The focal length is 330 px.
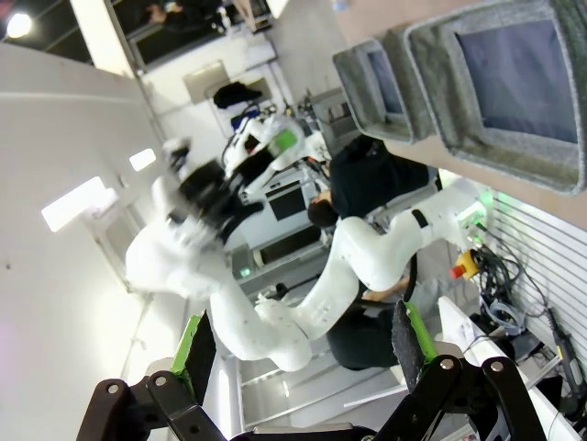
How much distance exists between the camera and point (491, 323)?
92.0 cm

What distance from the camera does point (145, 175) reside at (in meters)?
4.152

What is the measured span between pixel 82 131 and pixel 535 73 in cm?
355.6

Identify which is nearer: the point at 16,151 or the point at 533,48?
the point at 533,48

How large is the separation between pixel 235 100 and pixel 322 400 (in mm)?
4731

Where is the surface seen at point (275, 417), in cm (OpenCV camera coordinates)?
(-19.0, 205.6, 328.3)

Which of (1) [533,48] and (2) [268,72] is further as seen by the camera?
(2) [268,72]

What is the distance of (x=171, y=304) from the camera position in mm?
3257

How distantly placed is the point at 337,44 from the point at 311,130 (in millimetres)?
1033

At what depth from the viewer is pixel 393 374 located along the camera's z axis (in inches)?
137.61

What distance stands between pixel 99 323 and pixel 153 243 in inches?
79.84

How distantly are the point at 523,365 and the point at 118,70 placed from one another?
21.201ft

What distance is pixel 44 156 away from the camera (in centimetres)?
205.2

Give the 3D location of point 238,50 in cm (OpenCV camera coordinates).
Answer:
(-97.4, -323.0, 540.8)

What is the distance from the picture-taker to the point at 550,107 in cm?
31.4

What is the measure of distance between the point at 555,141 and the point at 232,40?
20.203 feet

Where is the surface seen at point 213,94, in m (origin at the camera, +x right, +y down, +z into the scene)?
(-1.439, -2.440, 5.613)

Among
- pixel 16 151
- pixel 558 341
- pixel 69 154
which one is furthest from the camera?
pixel 69 154

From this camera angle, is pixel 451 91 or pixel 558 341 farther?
pixel 558 341

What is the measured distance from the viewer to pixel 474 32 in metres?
0.373

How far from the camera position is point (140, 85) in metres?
5.313

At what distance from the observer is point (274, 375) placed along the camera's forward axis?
386.4 centimetres

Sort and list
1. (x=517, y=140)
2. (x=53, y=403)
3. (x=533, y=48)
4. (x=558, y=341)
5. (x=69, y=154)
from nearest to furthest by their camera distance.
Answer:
(x=533, y=48) → (x=517, y=140) → (x=558, y=341) → (x=53, y=403) → (x=69, y=154)
